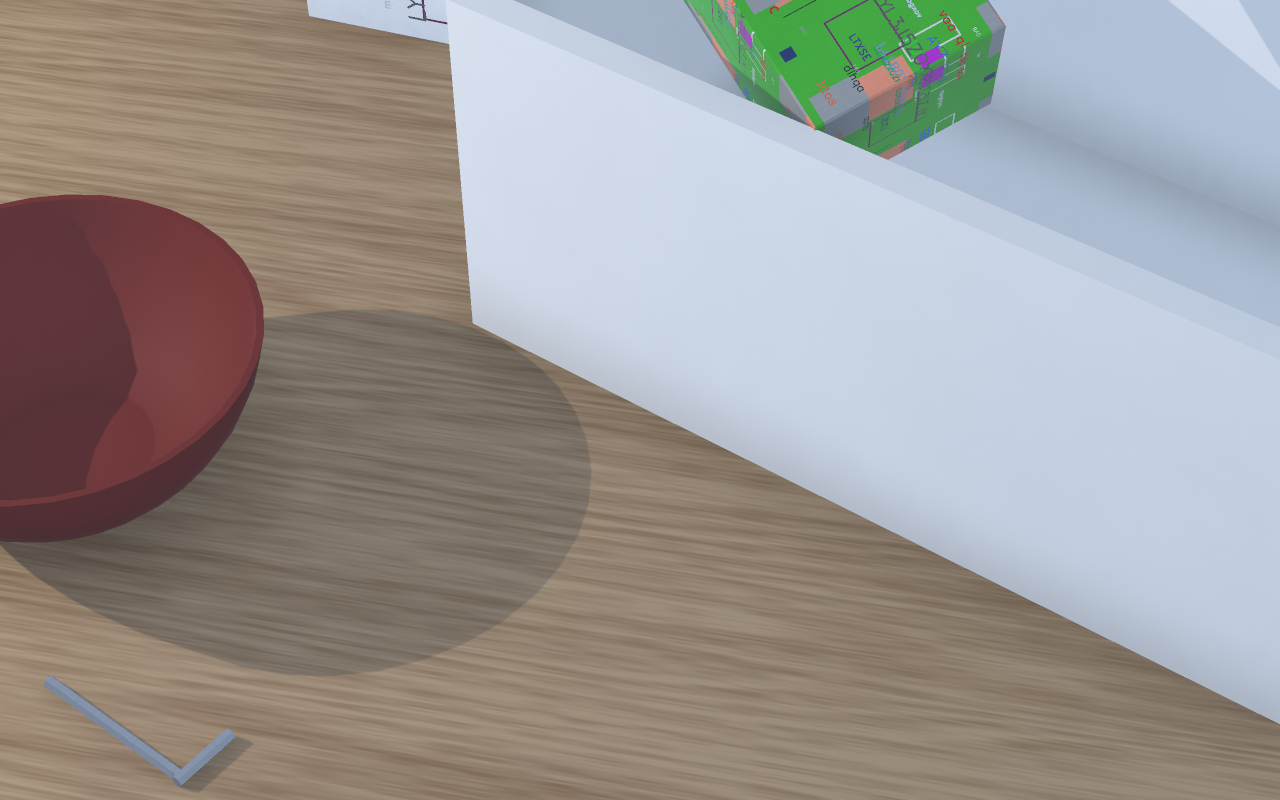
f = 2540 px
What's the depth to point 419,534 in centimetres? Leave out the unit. 99.8
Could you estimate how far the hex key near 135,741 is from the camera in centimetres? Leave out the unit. 92.4
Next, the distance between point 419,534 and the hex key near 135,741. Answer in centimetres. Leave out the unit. 14.1
